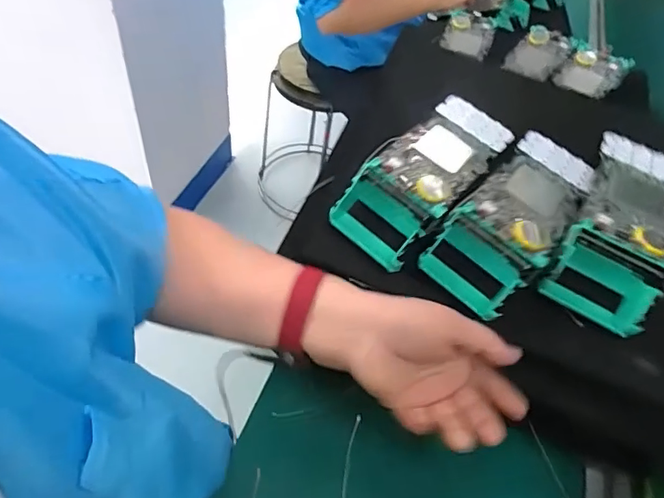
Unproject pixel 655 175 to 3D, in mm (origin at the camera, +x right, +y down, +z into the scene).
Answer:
(267, -62, 415)

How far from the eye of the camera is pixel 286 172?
1644mm

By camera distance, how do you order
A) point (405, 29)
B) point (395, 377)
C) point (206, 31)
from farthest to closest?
point (206, 31) → point (405, 29) → point (395, 377)

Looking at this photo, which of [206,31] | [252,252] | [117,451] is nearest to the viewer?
[117,451]

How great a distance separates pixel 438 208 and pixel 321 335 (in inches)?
5.03

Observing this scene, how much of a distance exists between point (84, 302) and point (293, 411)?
0.275 meters

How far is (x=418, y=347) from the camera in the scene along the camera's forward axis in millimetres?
342

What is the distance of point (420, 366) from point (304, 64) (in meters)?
1.098

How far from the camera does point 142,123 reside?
1.465 metres

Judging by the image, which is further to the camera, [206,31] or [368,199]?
[206,31]

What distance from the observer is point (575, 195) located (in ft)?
1.310

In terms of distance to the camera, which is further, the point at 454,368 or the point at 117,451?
the point at 454,368

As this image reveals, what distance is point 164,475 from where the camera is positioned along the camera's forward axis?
0.893 ft

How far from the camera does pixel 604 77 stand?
67.0 cm

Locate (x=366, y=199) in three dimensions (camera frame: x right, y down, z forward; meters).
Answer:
(0.029, -0.043, 0.418)

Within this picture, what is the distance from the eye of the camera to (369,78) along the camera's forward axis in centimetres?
115.0

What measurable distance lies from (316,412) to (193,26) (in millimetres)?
1191

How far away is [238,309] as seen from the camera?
363 millimetres

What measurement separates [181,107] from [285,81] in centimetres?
36.7

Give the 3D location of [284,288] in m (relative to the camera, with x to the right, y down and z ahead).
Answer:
(-0.036, 0.029, 0.358)

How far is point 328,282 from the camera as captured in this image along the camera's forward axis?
36.3 centimetres

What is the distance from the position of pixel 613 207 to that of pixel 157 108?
1354 millimetres

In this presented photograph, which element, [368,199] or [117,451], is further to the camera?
[368,199]
